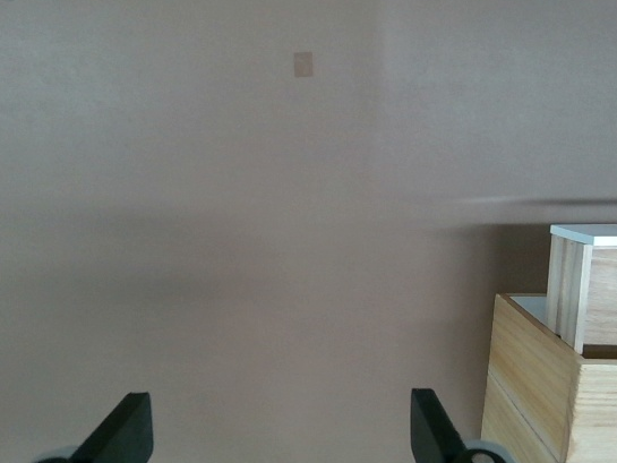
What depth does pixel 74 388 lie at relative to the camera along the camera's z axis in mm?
652

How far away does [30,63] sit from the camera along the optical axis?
1.857ft

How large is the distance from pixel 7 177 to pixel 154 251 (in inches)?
8.73

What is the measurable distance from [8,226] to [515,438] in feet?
2.368

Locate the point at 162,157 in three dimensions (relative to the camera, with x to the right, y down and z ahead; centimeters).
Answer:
(-19.4, -9.8, 58.4)

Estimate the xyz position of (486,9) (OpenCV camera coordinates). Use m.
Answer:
(0.220, -0.275, 0.539)

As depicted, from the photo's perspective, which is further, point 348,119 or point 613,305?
point 348,119

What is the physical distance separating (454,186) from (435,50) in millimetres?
174

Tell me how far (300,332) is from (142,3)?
18.86 inches

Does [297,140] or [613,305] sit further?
[297,140]

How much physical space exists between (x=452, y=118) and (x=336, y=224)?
20.4 centimetres

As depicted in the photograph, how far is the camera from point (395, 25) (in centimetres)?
54.5

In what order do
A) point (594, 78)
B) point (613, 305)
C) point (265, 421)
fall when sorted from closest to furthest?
point (613, 305)
point (594, 78)
point (265, 421)

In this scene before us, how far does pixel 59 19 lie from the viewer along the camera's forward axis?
21.85 inches

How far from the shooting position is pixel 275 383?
64.2cm

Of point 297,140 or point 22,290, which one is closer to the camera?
point 297,140

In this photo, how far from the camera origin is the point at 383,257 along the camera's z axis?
1.974ft

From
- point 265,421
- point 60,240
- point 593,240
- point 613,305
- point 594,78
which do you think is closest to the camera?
point 593,240

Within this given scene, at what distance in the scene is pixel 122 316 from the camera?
0.628 m

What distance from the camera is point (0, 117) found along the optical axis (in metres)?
0.580

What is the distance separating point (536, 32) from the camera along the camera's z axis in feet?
1.778

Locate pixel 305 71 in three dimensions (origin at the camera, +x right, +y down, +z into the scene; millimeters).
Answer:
(-4, -203, 559)

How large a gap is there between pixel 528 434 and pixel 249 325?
1.224 ft
